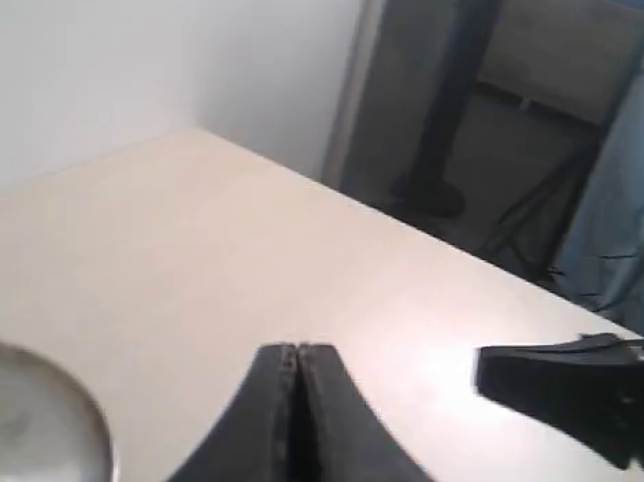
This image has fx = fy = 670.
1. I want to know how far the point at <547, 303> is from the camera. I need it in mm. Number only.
805
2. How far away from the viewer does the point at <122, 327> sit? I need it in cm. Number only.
59.7
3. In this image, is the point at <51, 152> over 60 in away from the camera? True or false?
False
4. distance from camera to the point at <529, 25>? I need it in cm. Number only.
211.3
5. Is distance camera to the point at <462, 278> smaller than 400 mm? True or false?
False
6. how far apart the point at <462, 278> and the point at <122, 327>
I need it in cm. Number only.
40.3
